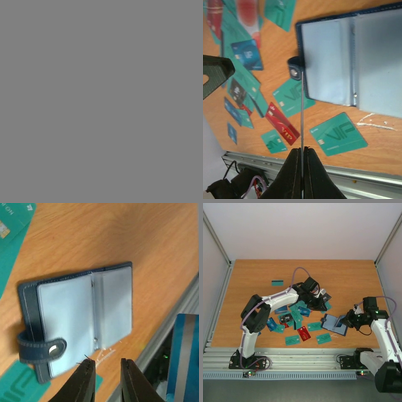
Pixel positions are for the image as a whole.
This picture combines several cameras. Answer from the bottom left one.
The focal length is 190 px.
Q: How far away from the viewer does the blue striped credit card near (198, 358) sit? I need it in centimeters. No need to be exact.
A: ~16 centimeters
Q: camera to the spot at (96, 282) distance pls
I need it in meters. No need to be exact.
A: ~0.21 meters
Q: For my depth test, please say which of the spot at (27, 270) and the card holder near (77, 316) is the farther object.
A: The card holder near (77, 316)
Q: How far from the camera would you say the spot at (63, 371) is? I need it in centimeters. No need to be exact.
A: ~20 centimeters
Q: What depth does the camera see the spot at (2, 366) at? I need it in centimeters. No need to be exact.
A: ~16 centimeters
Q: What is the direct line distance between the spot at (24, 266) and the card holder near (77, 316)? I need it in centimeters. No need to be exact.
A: ~7 centimeters
